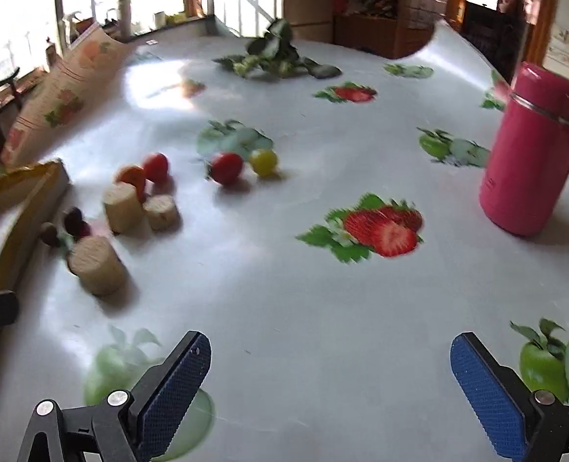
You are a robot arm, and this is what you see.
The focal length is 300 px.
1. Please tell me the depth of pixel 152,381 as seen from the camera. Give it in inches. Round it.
about 3 inches
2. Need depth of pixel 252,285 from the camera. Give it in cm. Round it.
about 20 centimetres
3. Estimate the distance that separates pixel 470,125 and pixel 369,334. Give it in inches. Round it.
about 13 inches
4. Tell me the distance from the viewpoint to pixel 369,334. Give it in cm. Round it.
about 16 centimetres
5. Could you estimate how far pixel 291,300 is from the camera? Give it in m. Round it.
about 0.19 metres
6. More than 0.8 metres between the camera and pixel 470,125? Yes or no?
no
